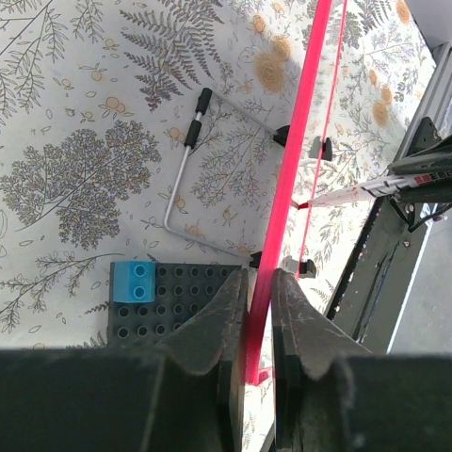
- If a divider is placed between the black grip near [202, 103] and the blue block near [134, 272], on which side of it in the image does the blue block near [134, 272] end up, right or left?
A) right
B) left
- B)
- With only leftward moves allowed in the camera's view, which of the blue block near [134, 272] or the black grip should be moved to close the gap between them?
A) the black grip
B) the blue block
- A)
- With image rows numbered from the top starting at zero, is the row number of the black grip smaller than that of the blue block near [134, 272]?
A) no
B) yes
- B)
